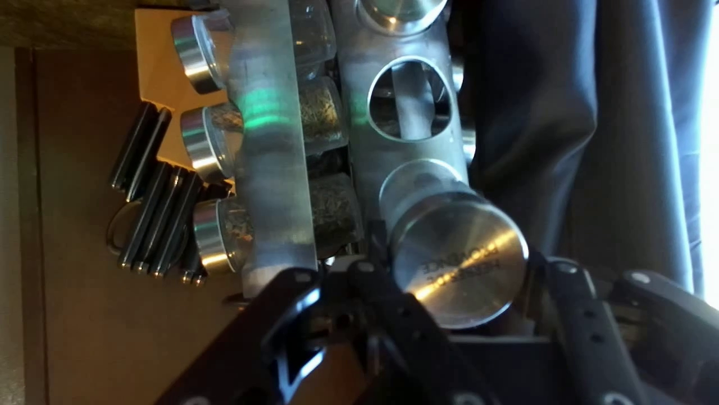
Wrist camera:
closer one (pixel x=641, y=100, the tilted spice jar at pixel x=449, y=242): the tilted spice jar at pixel x=449, y=242
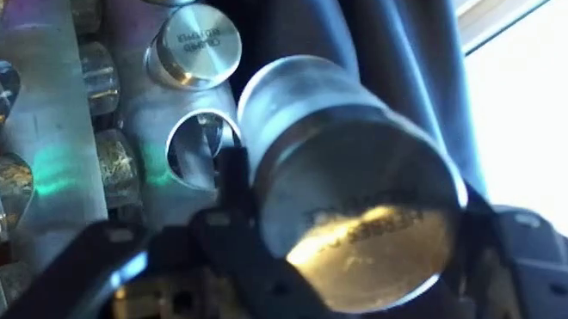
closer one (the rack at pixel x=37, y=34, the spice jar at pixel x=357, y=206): the spice jar
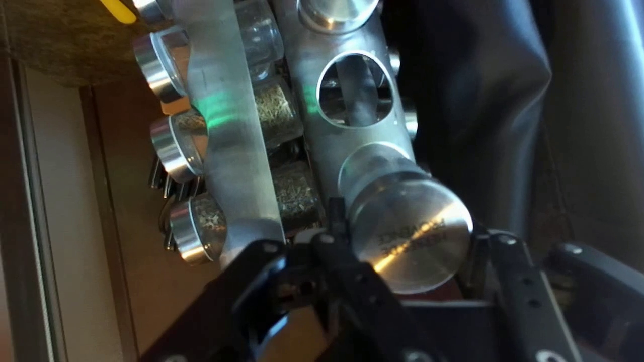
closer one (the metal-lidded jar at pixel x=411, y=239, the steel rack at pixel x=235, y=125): the metal-lidded jar
